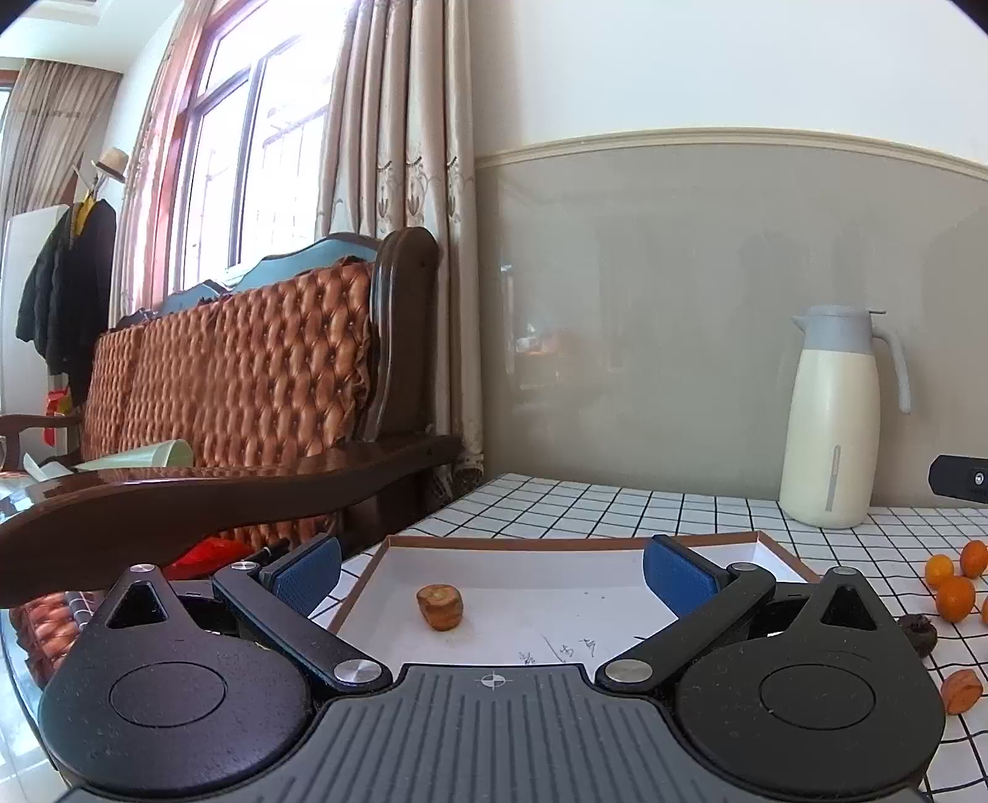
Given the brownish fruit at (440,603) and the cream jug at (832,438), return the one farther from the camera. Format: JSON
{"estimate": "cream jug"}
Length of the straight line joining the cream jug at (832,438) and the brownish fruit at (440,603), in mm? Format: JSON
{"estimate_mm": 459}
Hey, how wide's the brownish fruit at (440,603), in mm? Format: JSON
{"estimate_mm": 30}
